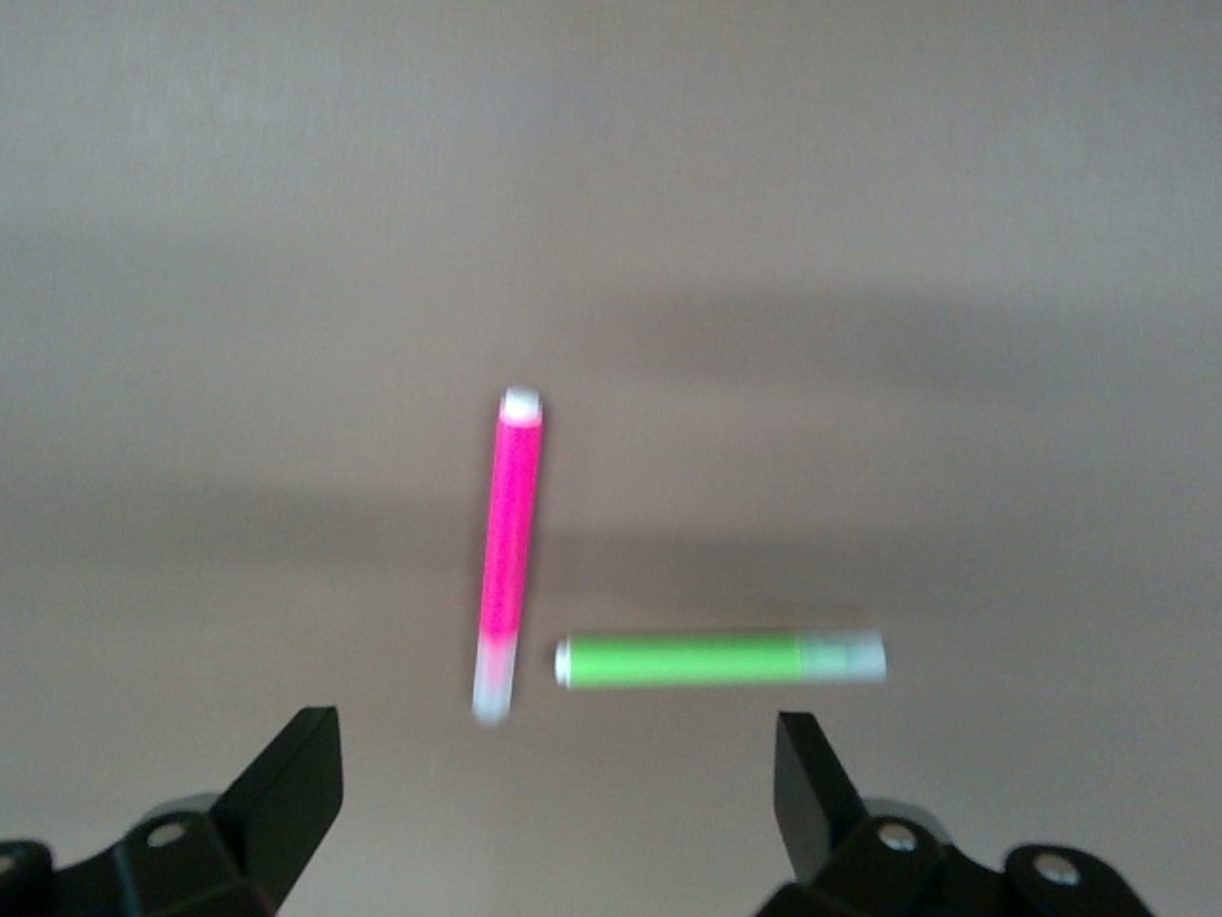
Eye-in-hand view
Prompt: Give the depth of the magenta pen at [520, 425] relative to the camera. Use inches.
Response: Roughly 10.3 inches from the viewpoint.

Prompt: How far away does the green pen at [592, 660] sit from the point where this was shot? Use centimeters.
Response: Roughly 29.9 centimeters.

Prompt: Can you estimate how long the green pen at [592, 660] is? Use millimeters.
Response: About 135 millimeters.

